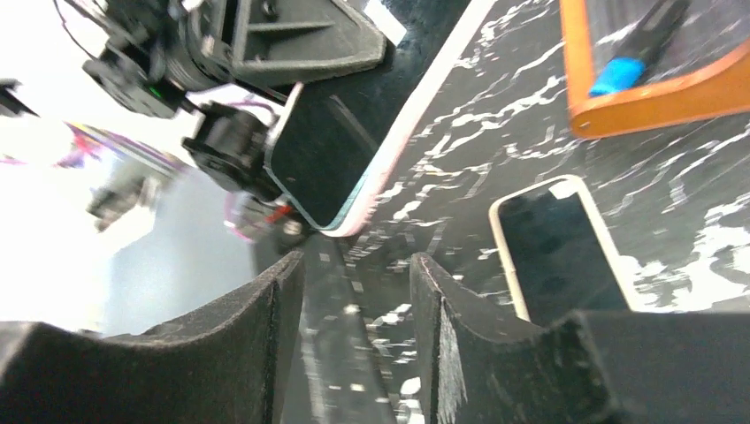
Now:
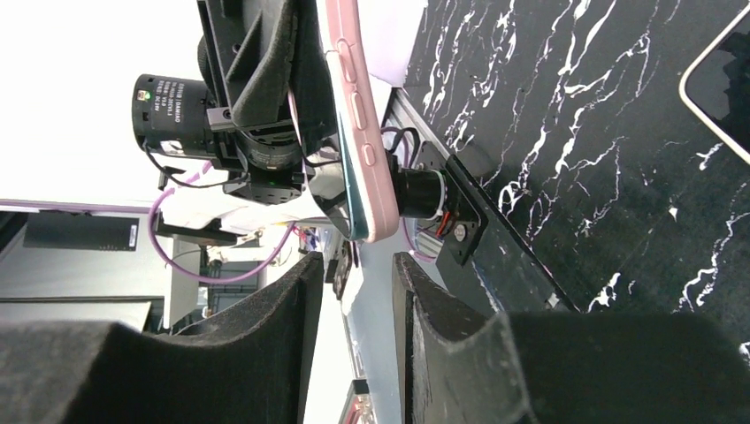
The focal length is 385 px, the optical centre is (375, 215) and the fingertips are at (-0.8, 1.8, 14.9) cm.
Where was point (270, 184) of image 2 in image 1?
[154, 93]
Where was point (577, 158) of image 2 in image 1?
[416, 216]
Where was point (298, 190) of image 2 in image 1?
[173, 113]
